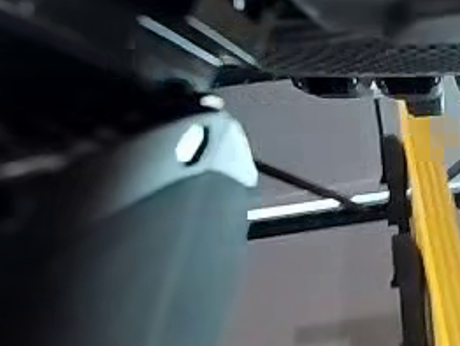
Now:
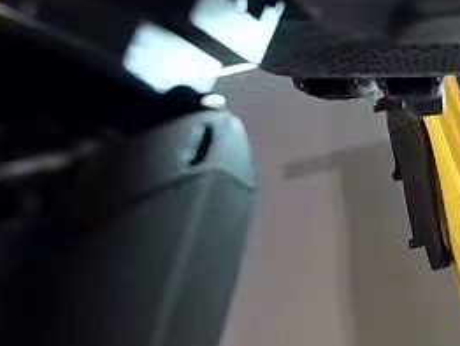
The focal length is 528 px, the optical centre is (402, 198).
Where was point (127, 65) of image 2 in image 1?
moved
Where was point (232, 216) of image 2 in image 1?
on the gripper
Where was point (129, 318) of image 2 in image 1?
on the gripper
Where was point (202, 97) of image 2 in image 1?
on the gripper
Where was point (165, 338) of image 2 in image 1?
on the gripper
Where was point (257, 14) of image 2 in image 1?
on the gripper
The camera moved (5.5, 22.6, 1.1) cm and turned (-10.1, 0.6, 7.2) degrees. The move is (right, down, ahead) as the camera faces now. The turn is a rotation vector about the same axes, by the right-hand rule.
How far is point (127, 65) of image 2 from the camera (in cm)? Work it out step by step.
Same point in image 1: it moved, so can't triangulate
Depth ≈ 5.5 cm
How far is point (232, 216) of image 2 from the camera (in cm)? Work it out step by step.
Same point in image 1: it moves with the camera, so can't triangulate
Depth ≈ 7.3 cm
